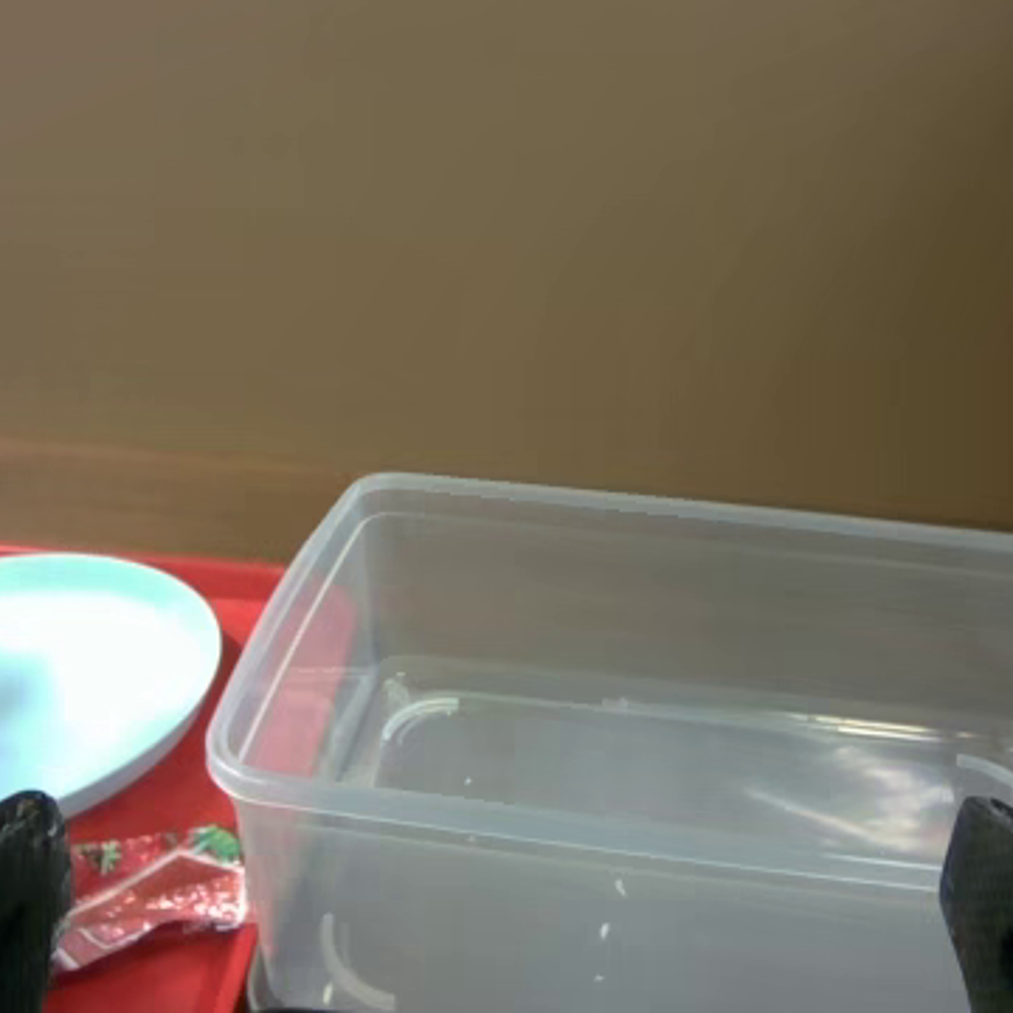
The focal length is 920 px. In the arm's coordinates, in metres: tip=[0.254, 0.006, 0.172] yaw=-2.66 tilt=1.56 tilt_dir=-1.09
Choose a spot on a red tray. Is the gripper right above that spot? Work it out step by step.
Red tray: at (156, 966)
Where the gripper would land: below the image
Offset right in the image ≈ -0.093 m
Offset up in the image ≈ 0.114 m
Image right, in the arm's axes = (cos(yaw), sin(yaw)) = (cos(-2.66), sin(-2.66)) = (-0.886, -0.463)
Image up, in the arm's axes = (-sin(yaw), cos(yaw)) = (0.463, -0.886)
Move = offset right · image right + offset up · image up = -0.093 · (-0.886, -0.463) + 0.114 · (0.463, -0.886) = (0.135, -0.058) m
Goal = tip + move = (0.254, 0.006) + (0.135, -0.058) = (0.389, -0.052) m
Distance to move = √(0.135² + (-0.058)²) = 0.147 m
Lined up (within 0.02 m)? 0.147 ≥ 0.02, so no
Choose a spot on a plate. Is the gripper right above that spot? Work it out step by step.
Plate: at (4, 676)
Where the gripper would land: below the image
Offset right in the image ≈ -0.205 m
Offset up in the image ≈ 0.247 m
Image right, in the arm's axes = (cos(yaw), sin(yaw)) = (cos(-2.66), sin(-2.66)) = (-0.886, -0.463)
Image up, in the arm's axes = (-sin(yaw), cos(yaw)) = (0.463, -0.886)
Move = offset right · image right + offset up · image up = -0.205 · (-0.886, -0.463) + 0.247 · (0.463, -0.886) = (0.296, -0.124) m
Goal = tip + move = (0.254, 0.006) + (0.296, -0.124) = (0.550, -0.118) m
Distance to move = √(0.296² + (-0.124)²) = 0.321 m
Lined up (within 0.02 m)? 0.321 ≥ 0.02, so no
